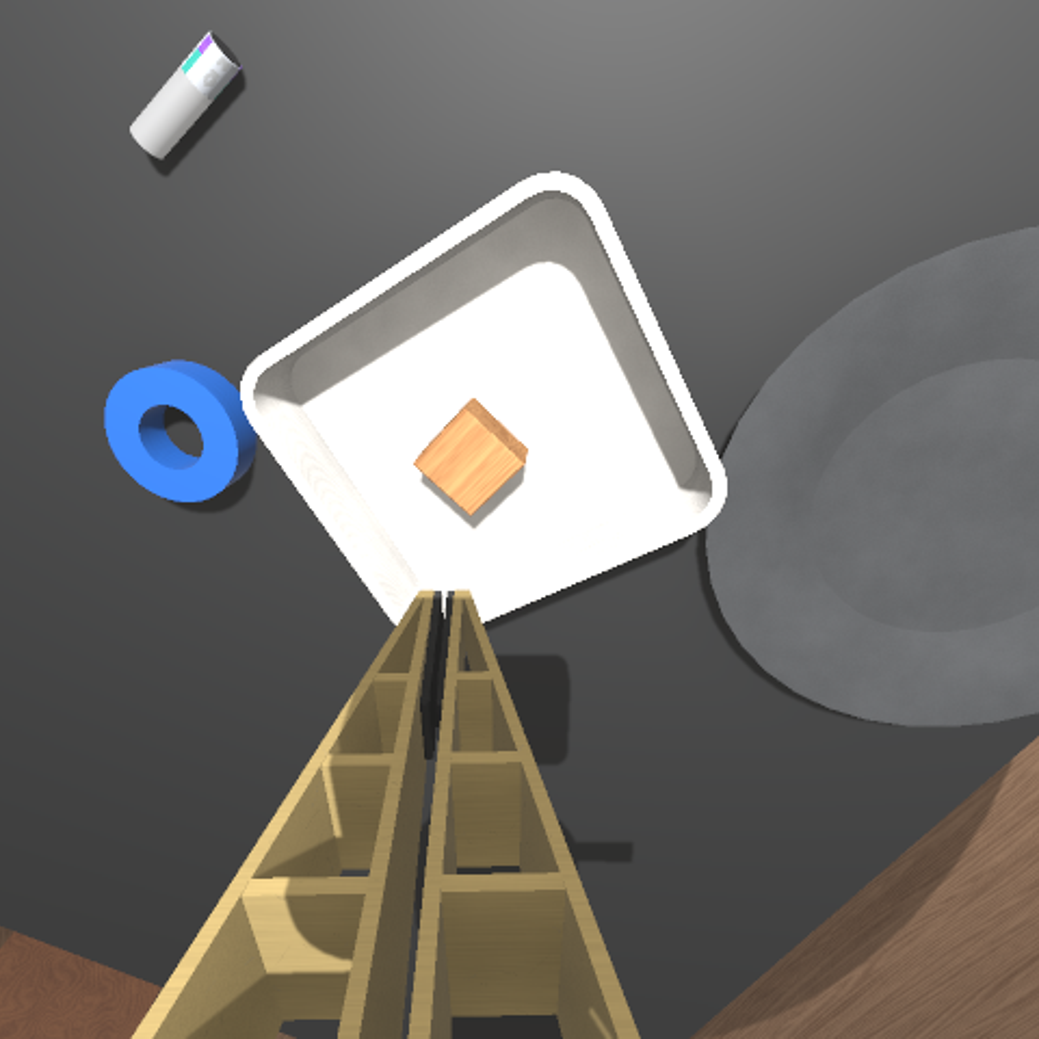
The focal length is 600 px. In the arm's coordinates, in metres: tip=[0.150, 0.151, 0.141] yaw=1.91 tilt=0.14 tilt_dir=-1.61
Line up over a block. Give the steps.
Block: pixel (472, 457)
Going straight down, the gripper lands at: (513, 422)
Error right in the picture: about -0.015 m
Error up in the picture: about -0.010 m
Picture right, in the arm's axes = (cos(yaw), sin(yaw)) = (cos(1.91), sin(1.91)) = (-0.333, 0.943)
Picture up, in the arm's axes = (-sin(yaw), cos(yaw)) = (-0.943, -0.333)
Move = error right * picture right + error up * picture up = -0.015 * (-0.333, 0.943) + (-0.010) * (-0.943, -0.333) = (0.014, -0.011) m
Goal = tip + move = (0.150, 0.151) + (0.014, -0.011) = (0.164, 0.140) m
Distance to move = sqrt(0.014^2 + (-0.011)^2) = 0.018 m
Lined up before moving (within 0.02 m)? 0.018 < 0.02, so yes
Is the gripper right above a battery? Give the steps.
Battery: pixel (185, 96)
Going straight down, the gripper lands at: (513, 422)
Error right in the picture: about -0.125 m
Error up in the picture: about 0.129 m
Picture right, in the arm's axes = (cos(yaw), sin(yaw)) = (cos(1.91), sin(1.91)) = (-0.333, 0.943)
Picture up, in the arm's axes = (-sin(yaw), cos(yaw)) = (-0.943, -0.333)
Move = error right * picture right + error up * picture up = -0.125 * (-0.333, 0.943) + 0.129 * (-0.943, -0.333) = (-0.080, -0.161) m
Goal = tip + move = (0.150, 0.151) + (-0.080, -0.161) = (0.070, -0.010) m
Distance to move = sqrt((-0.080)^2 + (-0.161)^2) = 0.180 m
Lined up (within 0.02 m)? 0.180 >= 0.02, so no
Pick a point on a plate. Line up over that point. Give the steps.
Plate: pixel (970, 483)
Going straight down, the gripper lands at: (513, 422)
Error right in the picture: about 0.203 m
Error up in the picture: about -0.024 m
Picture right, in the arm's axes = (cos(yaw), sin(yaw)) = (cos(1.91), sin(1.91)) = (-0.333, 0.943)
Picture up, in the arm's axes = (-sin(yaw), cos(yaw)) = (-0.943, -0.333)
Move = error right * picture right + error up * picture up = 0.203 * (-0.333, 0.943) + (-0.024) * (-0.943, -0.333) = (-0.045, 0.199) m
Goal = tip + move = (0.150, 0.151) + (-0.045, 0.199) = (0.105, 0.350) m
Distance to move = sqrt((-0.045)^2 + 0.199^2) = 0.204 m
Lined up before moving (within 0.02 m)? 0.204 >= 0.02, so no
